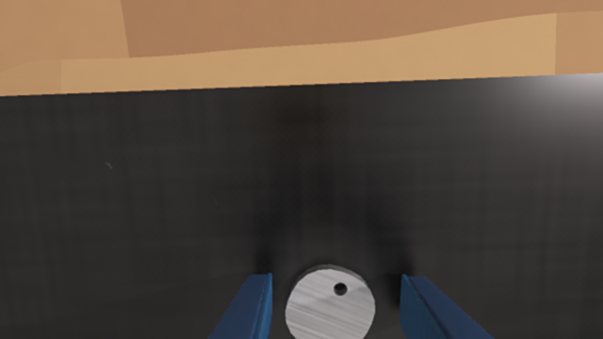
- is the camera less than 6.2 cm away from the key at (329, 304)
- No
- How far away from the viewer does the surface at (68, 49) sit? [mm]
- It's about 92 mm away.
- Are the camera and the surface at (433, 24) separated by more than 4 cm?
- Yes
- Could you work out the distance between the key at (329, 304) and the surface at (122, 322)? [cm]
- 6.2 cm
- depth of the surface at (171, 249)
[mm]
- Looks like 100 mm.
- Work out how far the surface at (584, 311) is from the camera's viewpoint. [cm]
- I'd say 10.3 cm.
